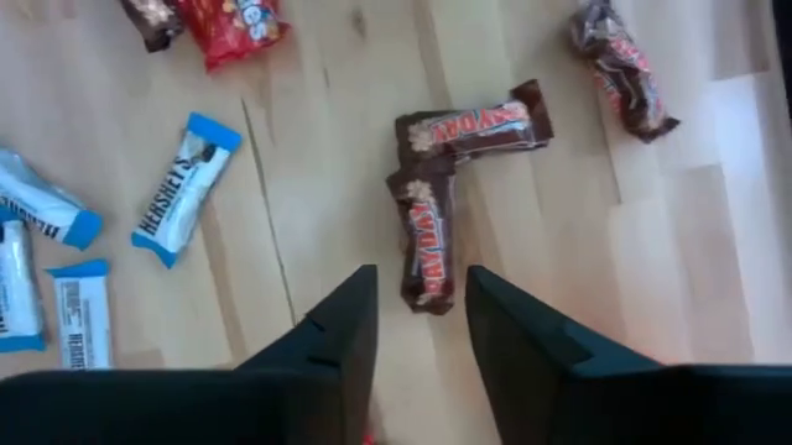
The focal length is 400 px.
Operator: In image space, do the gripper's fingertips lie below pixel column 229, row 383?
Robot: Nope.
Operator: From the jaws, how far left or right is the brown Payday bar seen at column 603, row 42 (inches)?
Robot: 4.5 inches to the right or so.
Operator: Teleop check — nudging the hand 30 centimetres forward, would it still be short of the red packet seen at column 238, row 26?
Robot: nope
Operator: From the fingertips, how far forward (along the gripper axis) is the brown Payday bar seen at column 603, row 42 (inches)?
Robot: Approximately 6.6 inches.
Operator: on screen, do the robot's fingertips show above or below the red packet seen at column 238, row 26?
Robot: The robot's fingertips appear below the red packet seen at column 238, row 26 in the 2D image.
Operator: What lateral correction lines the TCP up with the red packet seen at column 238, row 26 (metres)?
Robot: 0.104 metres to the left.
